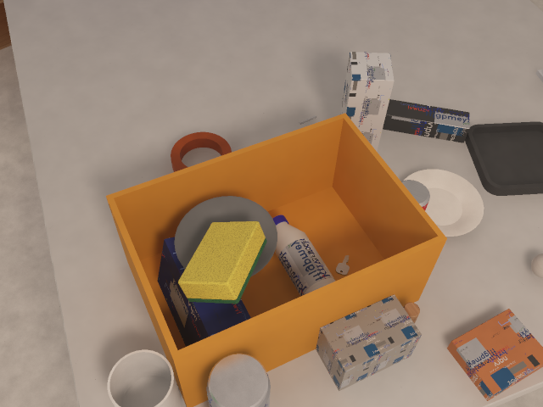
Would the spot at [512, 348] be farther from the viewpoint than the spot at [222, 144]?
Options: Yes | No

No

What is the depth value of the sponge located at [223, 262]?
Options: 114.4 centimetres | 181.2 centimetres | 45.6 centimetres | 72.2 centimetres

72.2 centimetres

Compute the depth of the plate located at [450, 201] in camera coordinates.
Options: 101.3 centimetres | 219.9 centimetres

101.3 centimetres

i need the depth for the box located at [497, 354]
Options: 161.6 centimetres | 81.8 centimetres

81.8 centimetres

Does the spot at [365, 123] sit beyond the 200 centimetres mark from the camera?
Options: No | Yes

No

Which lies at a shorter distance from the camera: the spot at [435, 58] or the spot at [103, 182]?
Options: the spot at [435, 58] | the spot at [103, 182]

the spot at [103, 182]

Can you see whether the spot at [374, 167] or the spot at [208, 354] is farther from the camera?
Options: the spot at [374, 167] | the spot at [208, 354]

the spot at [374, 167]

